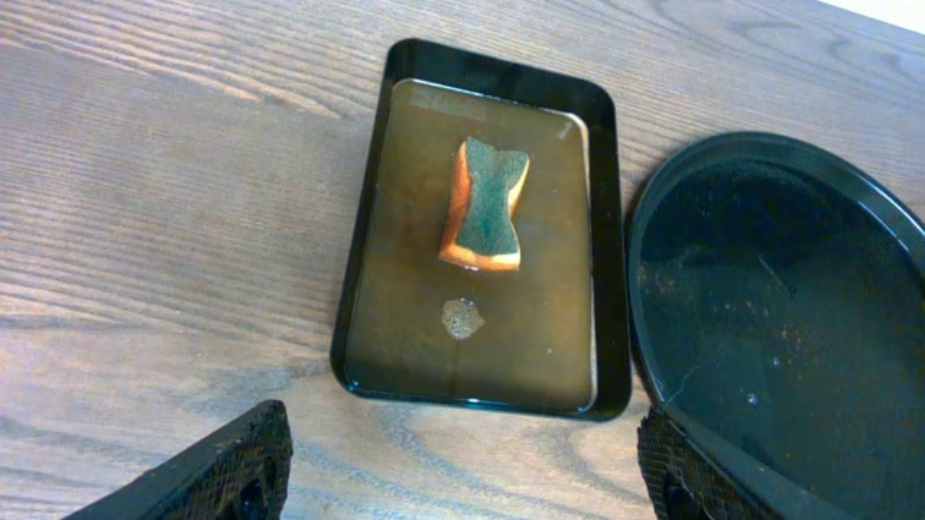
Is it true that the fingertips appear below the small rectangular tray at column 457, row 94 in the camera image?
yes
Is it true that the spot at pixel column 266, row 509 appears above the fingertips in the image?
no
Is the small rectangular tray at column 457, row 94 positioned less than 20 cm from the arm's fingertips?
no
